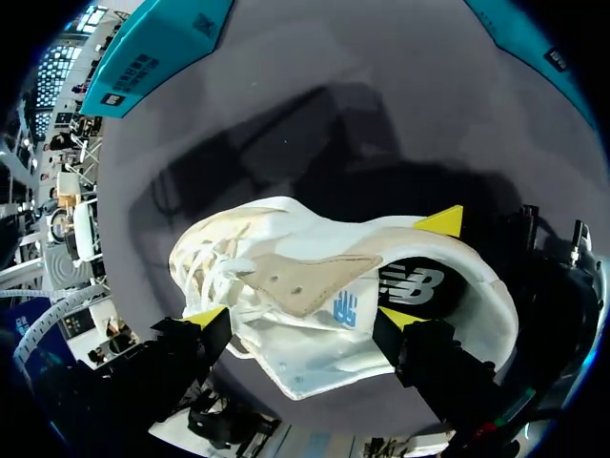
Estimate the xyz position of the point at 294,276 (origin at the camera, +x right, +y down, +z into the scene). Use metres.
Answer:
(-0.004, 0.019, 0.088)

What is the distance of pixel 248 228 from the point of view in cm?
13.9

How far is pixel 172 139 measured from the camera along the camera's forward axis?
0.227 metres

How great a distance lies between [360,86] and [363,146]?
0.208 ft

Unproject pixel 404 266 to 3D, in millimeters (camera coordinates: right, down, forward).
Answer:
(70, 23, 126)

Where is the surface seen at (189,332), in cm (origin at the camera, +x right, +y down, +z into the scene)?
(-4.8, 4.2, 6.7)

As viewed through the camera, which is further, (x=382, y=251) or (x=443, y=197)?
(x=443, y=197)

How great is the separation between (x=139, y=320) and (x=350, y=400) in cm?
54.1

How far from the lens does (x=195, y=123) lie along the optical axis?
209mm

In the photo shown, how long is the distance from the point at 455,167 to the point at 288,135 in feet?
0.520

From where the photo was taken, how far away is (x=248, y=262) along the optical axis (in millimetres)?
106

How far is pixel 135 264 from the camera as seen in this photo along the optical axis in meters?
0.319

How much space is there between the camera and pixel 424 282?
12.1cm

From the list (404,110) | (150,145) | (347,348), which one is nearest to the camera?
(347,348)

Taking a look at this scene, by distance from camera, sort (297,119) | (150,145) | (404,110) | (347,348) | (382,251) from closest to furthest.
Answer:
(382,251) → (347,348) → (404,110) → (297,119) → (150,145)

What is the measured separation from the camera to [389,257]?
8.2cm

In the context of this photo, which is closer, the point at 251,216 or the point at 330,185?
the point at 251,216

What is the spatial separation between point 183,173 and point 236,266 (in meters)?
0.200

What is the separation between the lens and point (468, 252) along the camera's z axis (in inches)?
2.99

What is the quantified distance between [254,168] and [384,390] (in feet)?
1.026

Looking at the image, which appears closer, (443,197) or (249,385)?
(443,197)

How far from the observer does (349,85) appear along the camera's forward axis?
0.491ft

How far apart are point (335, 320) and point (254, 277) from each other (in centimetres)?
5.2
